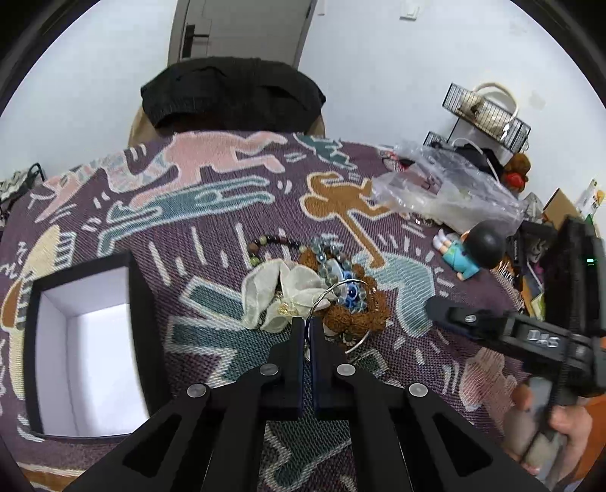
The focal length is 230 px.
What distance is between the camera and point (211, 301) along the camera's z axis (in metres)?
0.180

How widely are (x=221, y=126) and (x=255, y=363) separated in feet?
1.821

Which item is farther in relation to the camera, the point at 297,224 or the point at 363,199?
the point at 363,199

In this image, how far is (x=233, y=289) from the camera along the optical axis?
19.3 cm

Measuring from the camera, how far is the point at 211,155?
0.318 meters

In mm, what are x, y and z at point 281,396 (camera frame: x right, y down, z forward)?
(-8, 46, 71)

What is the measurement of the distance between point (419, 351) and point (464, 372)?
5.8 cm

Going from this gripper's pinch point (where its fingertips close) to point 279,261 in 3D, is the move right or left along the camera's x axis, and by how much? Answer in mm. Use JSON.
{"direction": "left", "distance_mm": 20}

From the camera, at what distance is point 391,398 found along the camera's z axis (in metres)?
0.068

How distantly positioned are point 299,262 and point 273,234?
0.201 ft

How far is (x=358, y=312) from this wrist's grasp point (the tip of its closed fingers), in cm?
5.4

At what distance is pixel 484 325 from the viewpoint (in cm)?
11.4

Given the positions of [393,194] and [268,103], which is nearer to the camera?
[393,194]

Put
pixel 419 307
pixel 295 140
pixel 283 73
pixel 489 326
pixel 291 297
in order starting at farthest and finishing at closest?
pixel 283 73 > pixel 295 140 > pixel 419 307 > pixel 291 297 > pixel 489 326

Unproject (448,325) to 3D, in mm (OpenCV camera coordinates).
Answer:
(104, 45, 142)

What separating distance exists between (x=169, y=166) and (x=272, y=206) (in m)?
0.183

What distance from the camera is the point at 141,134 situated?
0.372 meters

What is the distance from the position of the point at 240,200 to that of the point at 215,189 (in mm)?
41

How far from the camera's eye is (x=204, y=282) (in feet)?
0.618

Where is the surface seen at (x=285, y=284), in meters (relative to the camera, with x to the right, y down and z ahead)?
(-0.015, 0.015, 0.172)

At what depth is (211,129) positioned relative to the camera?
0.477 metres

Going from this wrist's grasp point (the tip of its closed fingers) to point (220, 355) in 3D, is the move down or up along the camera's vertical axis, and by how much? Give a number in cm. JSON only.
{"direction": "down", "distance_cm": 3.3}

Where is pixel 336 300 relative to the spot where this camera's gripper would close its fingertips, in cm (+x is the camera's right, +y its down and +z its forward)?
(2.2, -0.8, 3.5)

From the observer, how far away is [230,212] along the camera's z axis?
251mm

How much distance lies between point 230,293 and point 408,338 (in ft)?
0.547

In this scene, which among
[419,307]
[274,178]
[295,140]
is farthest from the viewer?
[295,140]

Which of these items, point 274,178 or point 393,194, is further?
point 274,178
